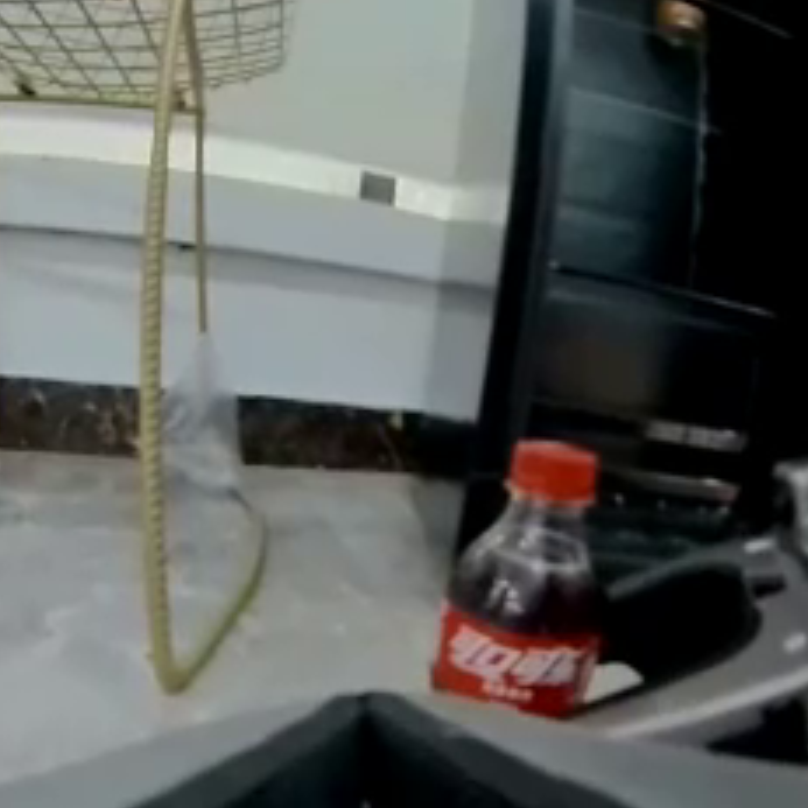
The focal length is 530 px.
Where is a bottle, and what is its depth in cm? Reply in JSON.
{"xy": [519, 641], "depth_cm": 16.1}
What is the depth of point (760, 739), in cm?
11.1
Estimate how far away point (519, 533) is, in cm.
17.1
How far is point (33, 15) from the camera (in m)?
0.679
